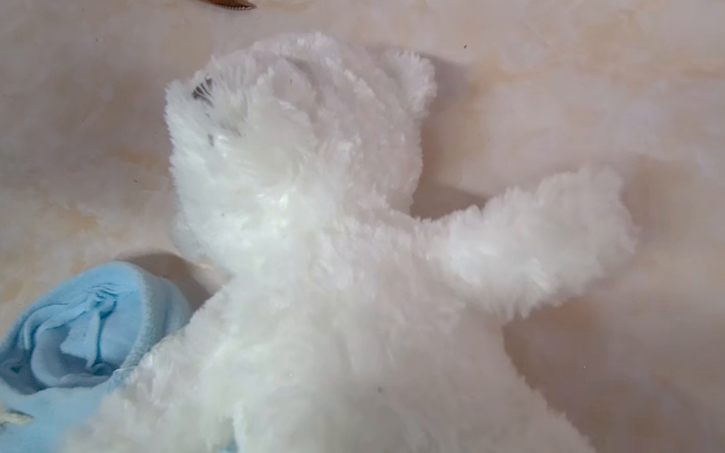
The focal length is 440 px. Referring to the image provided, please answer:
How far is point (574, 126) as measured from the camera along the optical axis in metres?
0.236

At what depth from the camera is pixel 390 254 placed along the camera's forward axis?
0.536 ft

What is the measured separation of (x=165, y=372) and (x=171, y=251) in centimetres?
13.8

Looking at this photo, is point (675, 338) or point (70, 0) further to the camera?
point (70, 0)

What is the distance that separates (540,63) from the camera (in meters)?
0.259

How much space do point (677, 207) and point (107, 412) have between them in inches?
10.11

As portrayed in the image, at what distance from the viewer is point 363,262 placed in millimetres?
162

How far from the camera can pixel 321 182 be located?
17.5 centimetres

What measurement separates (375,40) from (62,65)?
268 mm

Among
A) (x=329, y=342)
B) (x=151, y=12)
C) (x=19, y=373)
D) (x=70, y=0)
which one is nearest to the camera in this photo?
(x=329, y=342)

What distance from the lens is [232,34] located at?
349 mm

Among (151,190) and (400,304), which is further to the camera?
(151,190)

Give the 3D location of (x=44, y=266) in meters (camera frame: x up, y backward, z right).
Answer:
(-0.027, -0.314, -0.211)

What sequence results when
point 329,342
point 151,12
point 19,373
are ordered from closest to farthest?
point 329,342 < point 19,373 < point 151,12

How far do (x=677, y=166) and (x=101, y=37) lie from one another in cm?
43.0

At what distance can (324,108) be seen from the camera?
0.610 feet

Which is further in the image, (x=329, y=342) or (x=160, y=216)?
(x=160, y=216)

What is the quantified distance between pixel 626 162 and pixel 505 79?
8.4 cm

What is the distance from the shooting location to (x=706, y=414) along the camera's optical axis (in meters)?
0.166

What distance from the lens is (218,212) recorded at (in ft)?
0.596

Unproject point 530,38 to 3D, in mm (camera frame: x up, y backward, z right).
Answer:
(107, -268, 103)

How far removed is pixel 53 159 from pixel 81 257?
0.295ft

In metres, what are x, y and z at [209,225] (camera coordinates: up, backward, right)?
(-0.001, -0.185, -0.061)
